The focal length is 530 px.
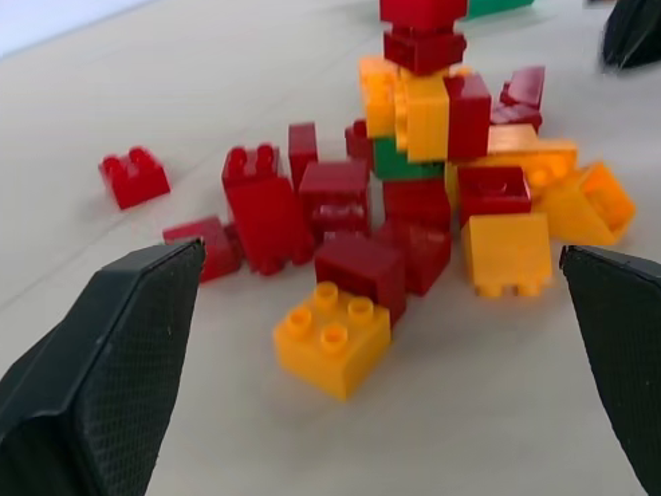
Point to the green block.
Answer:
[402, 161]

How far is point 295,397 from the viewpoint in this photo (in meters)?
0.19

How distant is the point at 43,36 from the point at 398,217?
58.6cm

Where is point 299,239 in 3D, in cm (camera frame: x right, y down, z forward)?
(-1.3, -0.4, 23.2)

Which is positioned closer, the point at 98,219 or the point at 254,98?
the point at 98,219

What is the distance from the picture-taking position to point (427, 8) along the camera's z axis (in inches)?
7.91

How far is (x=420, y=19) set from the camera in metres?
0.21

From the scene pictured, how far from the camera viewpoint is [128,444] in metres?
0.07

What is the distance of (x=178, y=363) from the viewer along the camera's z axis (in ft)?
0.29

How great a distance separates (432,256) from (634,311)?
13.2cm

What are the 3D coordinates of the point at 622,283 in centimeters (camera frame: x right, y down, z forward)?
(4.5, 0.5, 7.9)

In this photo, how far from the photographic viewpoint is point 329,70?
0.44 m

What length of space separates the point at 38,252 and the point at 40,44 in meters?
0.46

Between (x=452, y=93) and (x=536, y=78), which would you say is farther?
(x=536, y=78)

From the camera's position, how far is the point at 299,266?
0.796 feet

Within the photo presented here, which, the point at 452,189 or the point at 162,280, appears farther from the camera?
the point at 452,189

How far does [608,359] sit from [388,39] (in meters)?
0.18

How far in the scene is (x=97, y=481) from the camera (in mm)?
63
